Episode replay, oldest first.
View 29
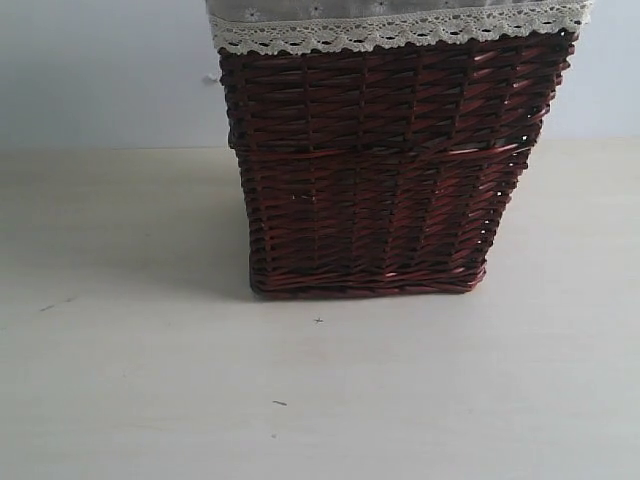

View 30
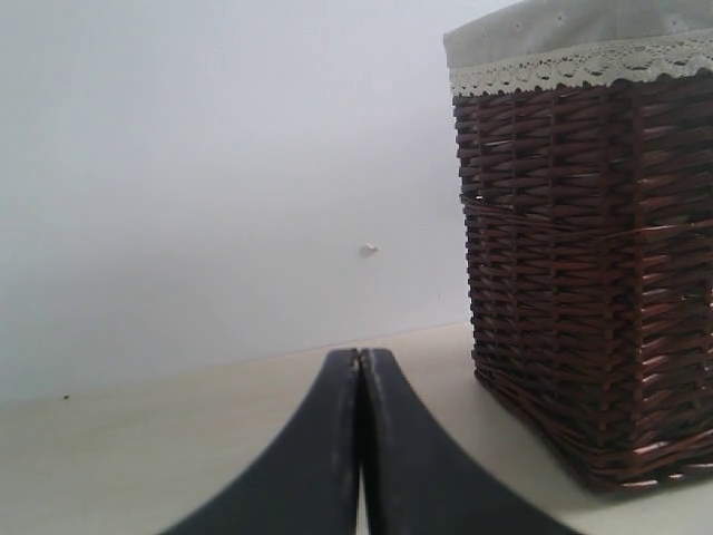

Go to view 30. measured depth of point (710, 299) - 37 centimetres.
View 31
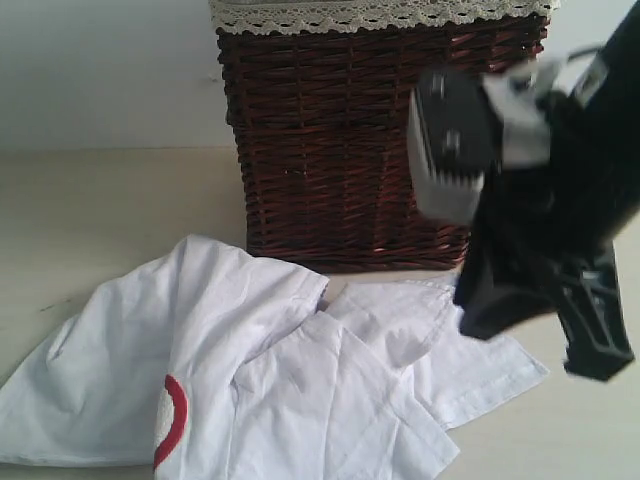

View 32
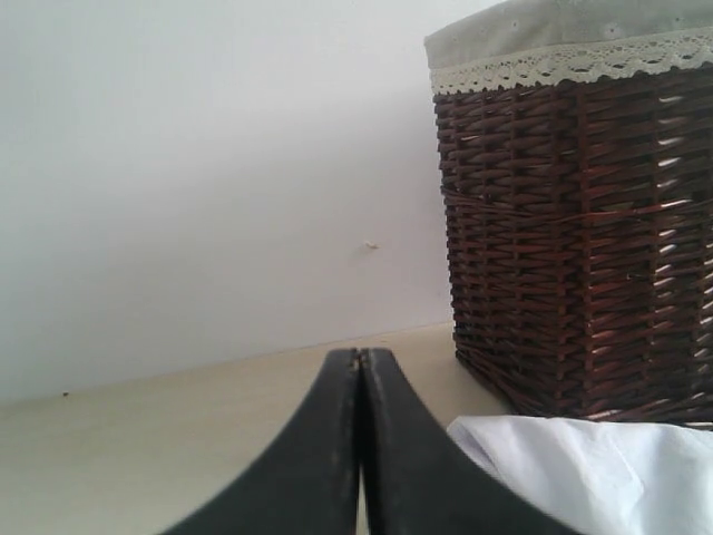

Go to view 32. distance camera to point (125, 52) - 60 centimetres.
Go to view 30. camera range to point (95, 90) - 60 centimetres.
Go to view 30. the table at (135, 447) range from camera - 54 centimetres.
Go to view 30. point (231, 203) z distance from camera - 66 centimetres.
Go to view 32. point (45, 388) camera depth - 67 centimetres.
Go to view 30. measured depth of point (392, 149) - 68 centimetres.
